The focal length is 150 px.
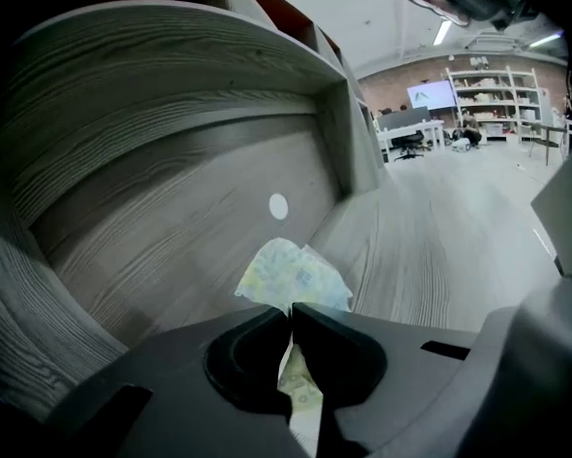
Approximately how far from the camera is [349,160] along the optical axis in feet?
1.34

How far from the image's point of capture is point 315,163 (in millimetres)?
367

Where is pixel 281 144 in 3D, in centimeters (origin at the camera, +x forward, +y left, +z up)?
(27.8, 0.9, 17.5)

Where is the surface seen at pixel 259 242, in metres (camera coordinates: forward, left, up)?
(0.234, 0.043, -0.021)

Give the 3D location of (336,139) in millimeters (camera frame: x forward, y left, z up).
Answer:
(389, -153, 271)

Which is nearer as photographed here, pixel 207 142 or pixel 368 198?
pixel 207 142

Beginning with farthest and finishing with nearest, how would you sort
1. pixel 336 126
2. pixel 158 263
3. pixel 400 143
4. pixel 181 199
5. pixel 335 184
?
1. pixel 400 143
2. pixel 335 184
3. pixel 336 126
4. pixel 181 199
5. pixel 158 263

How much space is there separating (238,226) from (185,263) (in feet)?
0.28

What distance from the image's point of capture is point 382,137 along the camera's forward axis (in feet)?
6.12

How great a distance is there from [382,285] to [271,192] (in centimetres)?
23.0

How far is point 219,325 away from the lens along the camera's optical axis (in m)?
0.07

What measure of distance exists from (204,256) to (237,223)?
65 mm

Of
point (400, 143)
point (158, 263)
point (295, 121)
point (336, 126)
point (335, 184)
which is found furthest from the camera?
point (400, 143)

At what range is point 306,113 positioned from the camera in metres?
0.34

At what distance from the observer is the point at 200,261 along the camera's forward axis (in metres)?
0.17

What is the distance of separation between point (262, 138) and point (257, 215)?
145mm

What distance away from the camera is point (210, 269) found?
0.574ft

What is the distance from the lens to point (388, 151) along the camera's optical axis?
9.252 ft

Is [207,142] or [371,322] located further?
[207,142]

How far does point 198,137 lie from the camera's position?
16.1 centimetres

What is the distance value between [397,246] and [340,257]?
0.332 feet

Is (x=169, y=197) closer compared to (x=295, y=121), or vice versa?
(x=169, y=197)

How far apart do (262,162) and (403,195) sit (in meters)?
0.36
